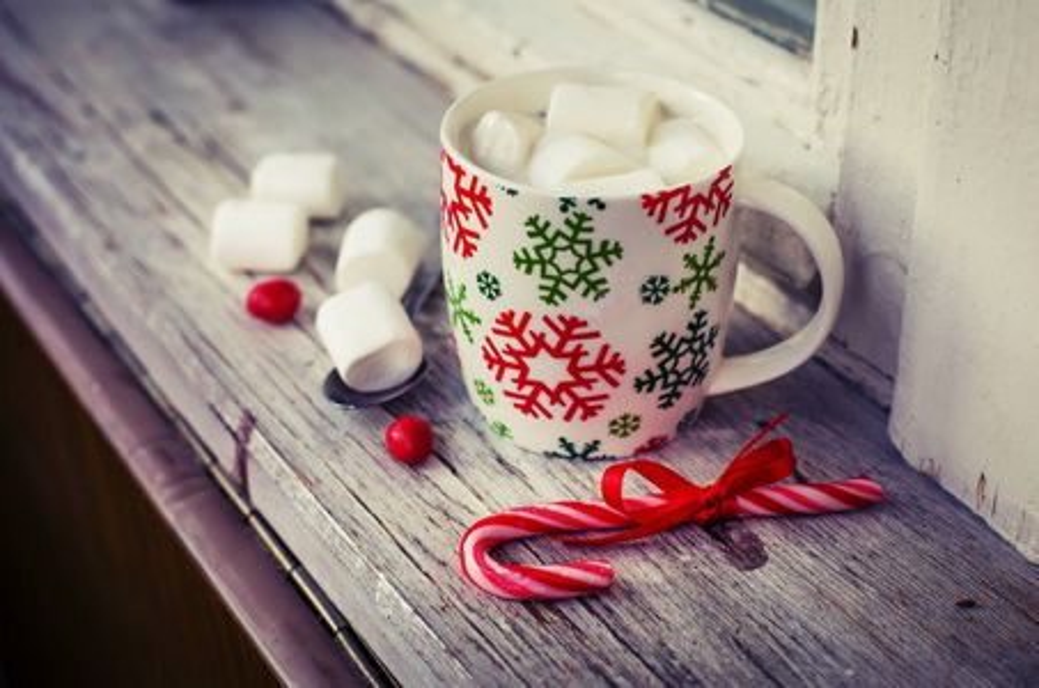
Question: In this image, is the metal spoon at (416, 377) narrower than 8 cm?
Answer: Yes.

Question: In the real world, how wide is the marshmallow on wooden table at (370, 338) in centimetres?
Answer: Maybe 2.7 cm.

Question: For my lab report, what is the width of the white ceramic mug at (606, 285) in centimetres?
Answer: Probably around 10.9 cm.

